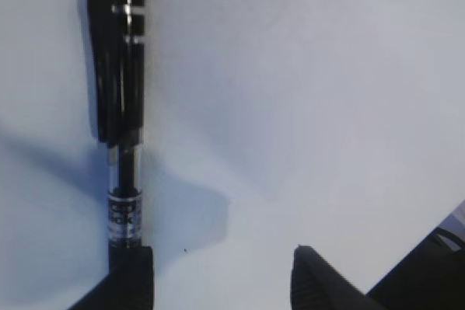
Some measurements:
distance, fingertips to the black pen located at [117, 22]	8.0 centimeters
